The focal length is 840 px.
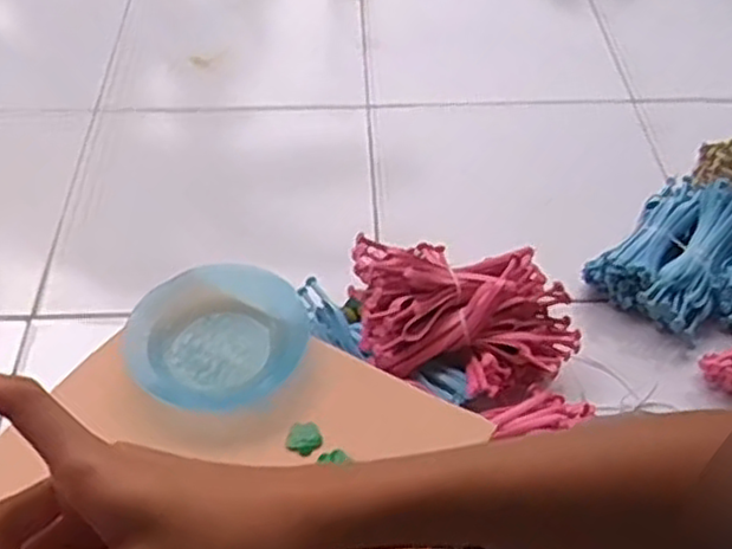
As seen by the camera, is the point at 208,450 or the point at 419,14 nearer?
the point at 208,450

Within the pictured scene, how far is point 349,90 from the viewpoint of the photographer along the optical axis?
1766mm

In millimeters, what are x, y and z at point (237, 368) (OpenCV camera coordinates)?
(-92, 67, 601)

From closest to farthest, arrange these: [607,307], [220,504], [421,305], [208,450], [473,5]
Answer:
[220,504], [208,450], [421,305], [607,307], [473,5]

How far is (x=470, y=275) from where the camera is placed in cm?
87.5

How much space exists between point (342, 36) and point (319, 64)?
114 mm

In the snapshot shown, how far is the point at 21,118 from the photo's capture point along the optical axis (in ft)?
4.180

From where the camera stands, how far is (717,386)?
0.854 metres

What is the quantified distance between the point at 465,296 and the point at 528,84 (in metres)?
0.726

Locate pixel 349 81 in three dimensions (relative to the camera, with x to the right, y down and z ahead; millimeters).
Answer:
(-34, -401, 1756)

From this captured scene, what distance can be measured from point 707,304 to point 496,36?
0.723 meters

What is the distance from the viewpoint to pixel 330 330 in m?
0.898

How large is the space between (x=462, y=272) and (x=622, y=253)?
0.182m

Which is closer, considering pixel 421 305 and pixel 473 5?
pixel 421 305

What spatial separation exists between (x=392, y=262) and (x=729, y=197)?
40.5 centimetres

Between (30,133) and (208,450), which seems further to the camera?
(30,133)

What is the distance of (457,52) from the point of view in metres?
1.462

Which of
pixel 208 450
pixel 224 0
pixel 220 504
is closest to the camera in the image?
pixel 220 504

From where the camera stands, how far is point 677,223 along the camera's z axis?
949mm

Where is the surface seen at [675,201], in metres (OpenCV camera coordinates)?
(0.363, -0.085, 0.980)

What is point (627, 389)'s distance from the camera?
2.829 ft

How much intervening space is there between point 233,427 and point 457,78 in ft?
3.439

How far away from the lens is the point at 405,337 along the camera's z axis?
32.95 inches
